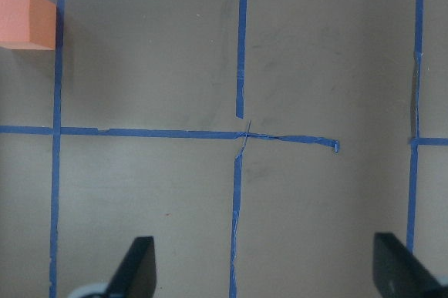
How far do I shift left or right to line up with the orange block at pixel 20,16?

26.6 centimeters left, roughly.

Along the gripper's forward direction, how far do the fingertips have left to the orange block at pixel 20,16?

Around 27.2 centimeters to go.

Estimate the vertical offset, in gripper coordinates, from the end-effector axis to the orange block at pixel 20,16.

Shift 14.5 centimeters up.

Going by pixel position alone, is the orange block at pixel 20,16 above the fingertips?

Yes.

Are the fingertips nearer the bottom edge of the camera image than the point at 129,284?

No.

